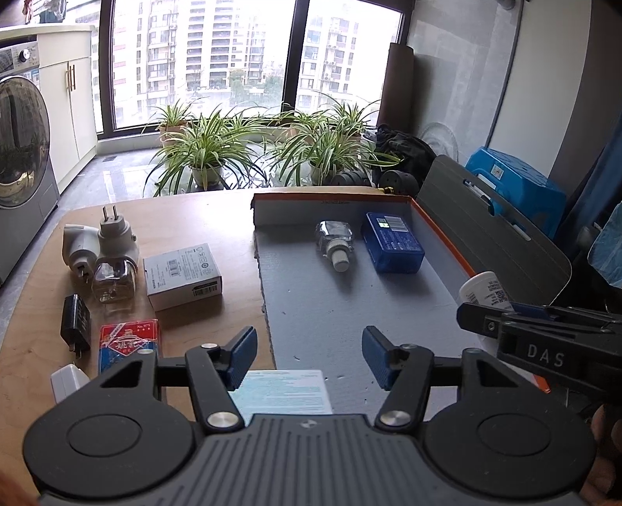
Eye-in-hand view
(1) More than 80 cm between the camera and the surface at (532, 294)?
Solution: no
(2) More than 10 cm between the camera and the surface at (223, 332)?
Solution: yes
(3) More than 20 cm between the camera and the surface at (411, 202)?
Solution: yes
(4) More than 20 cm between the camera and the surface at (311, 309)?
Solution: yes
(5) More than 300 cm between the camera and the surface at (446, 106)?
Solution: no
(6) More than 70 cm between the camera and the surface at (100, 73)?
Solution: yes
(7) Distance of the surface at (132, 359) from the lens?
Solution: The surface at (132, 359) sits about 7.9 cm away.
